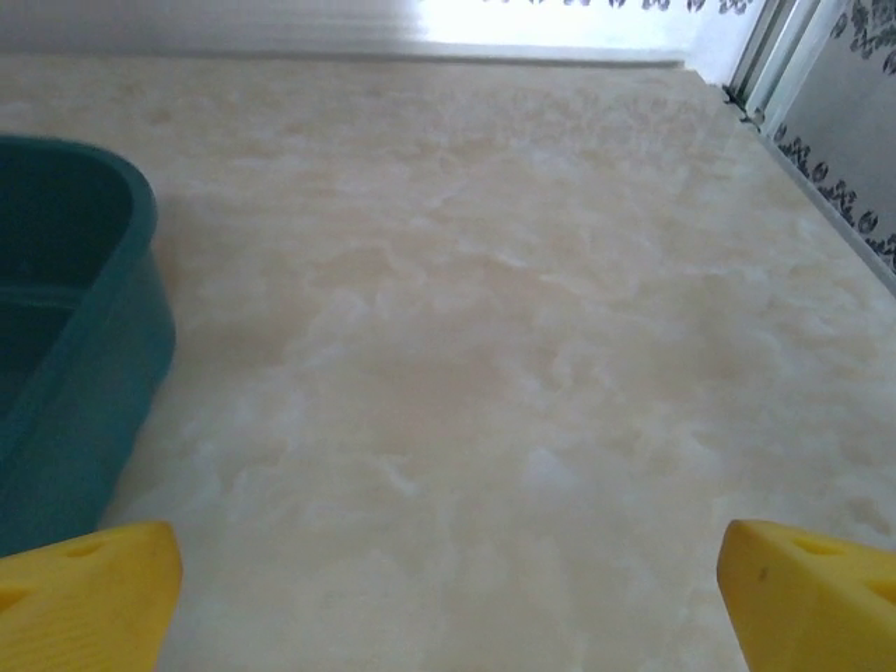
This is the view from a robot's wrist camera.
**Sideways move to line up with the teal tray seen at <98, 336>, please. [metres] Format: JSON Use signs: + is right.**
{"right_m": -0.087}

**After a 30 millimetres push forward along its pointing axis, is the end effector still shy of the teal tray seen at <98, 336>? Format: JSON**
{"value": true}

